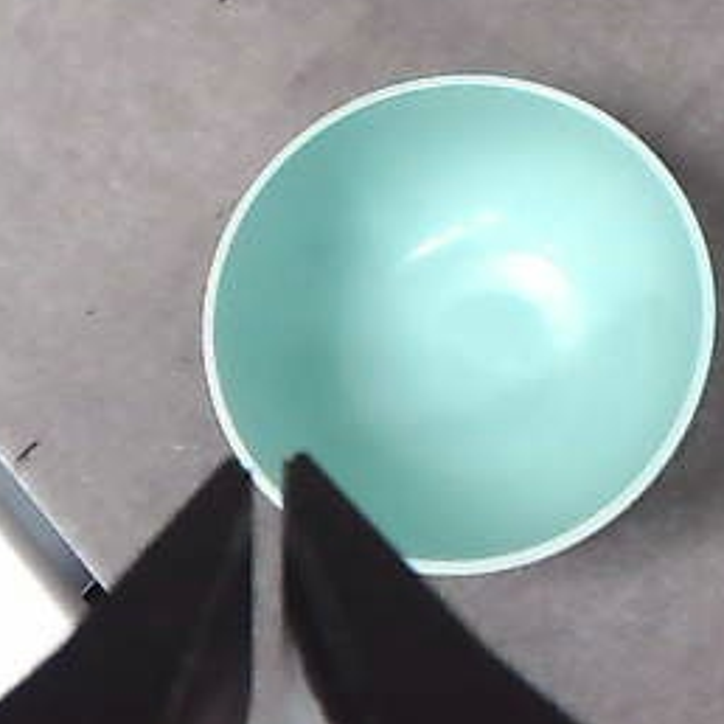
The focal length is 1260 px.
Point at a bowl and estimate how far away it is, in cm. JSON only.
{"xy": [458, 304], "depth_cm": 34.8}
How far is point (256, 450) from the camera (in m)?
0.315
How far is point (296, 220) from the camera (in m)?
0.337
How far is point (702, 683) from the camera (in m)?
0.300
